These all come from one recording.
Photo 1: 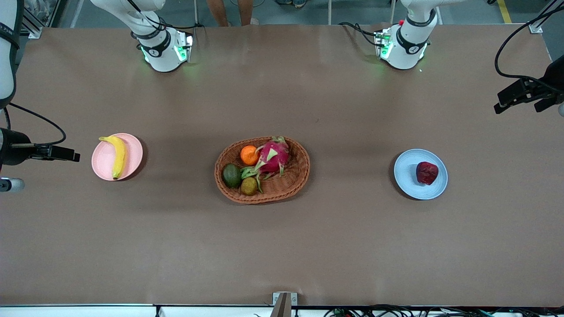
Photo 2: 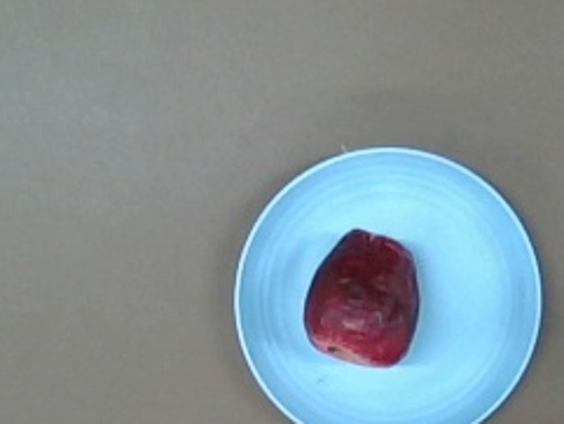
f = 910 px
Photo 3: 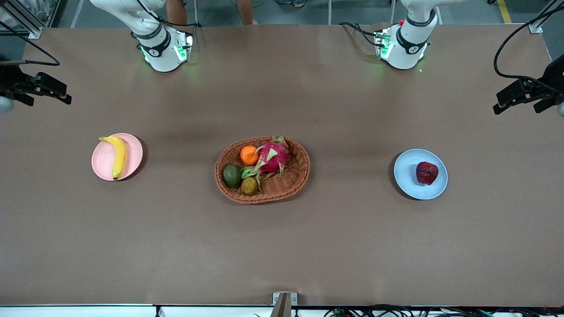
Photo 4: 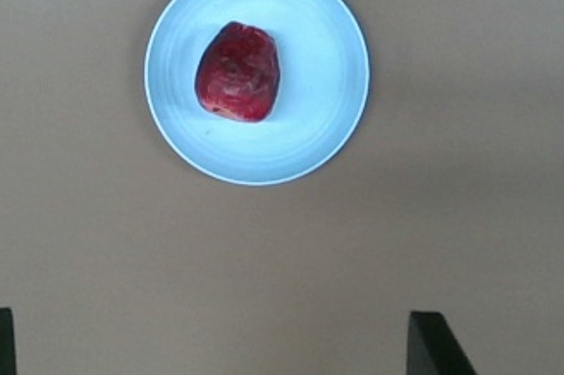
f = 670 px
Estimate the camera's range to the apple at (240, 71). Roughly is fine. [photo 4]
About 52 cm
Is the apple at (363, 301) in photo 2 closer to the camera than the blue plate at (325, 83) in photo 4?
Yes
